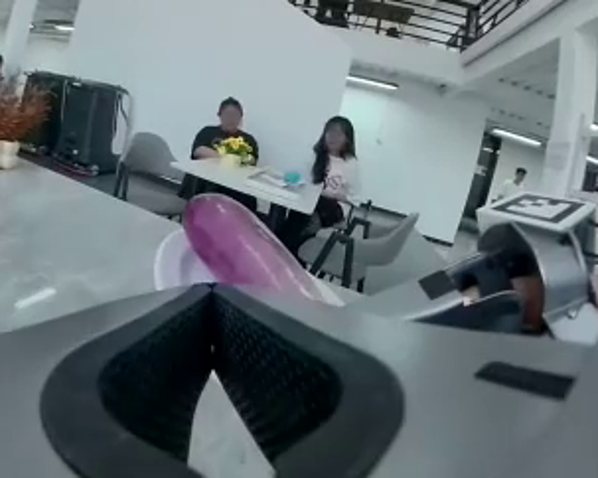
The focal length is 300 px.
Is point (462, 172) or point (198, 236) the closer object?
point (198, 236)

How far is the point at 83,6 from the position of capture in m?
2.47

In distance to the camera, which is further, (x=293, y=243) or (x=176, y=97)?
(x=176, y=97)

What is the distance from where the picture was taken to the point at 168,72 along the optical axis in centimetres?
273.0

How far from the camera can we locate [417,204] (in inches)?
224.31

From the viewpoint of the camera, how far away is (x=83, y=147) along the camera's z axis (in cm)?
236.1

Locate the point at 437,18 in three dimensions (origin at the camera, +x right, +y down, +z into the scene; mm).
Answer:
(2470, -3243, 3969)

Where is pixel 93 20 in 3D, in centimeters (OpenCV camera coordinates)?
(-259.4, -276.3, 253.1)

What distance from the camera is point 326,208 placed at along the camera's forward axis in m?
2.19

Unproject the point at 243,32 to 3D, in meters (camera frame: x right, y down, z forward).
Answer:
(-0.476, -2.122, 2.577)

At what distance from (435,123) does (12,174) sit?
6039mm

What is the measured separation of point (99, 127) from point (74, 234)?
9.010ft

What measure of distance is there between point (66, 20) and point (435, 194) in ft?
26.96

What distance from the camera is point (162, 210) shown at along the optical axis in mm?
1497

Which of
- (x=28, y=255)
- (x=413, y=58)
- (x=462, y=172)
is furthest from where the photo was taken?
(x=462, y=172)

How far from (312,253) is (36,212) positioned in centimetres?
132.1

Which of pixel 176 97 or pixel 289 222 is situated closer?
pixel 289 222

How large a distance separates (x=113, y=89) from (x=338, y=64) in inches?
94.64

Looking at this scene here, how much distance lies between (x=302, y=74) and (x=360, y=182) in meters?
1.37

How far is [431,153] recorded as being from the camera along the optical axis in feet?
17.77

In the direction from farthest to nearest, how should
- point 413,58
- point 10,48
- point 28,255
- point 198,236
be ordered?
point 413,58 > point 10,48 > point 28,255 > point 198,236

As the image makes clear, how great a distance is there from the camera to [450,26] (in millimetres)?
4320

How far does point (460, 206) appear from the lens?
5700 millimetres
